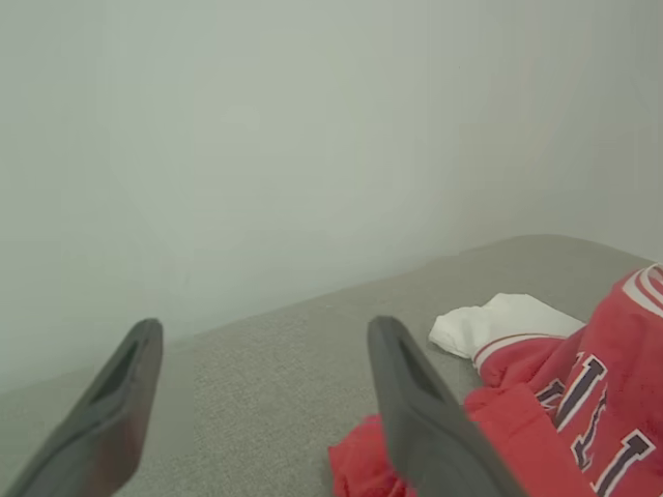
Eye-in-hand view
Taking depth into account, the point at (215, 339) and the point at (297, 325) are 0.07 m apart.
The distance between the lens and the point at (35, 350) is 0.46 m.
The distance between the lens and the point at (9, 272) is 0.43 m.
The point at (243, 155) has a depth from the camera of 0.55 m.
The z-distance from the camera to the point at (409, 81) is 0.66 m.
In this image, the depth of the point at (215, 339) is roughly 0.41 m.
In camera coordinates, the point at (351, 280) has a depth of 0.70 m.
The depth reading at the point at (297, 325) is 0.43 m.
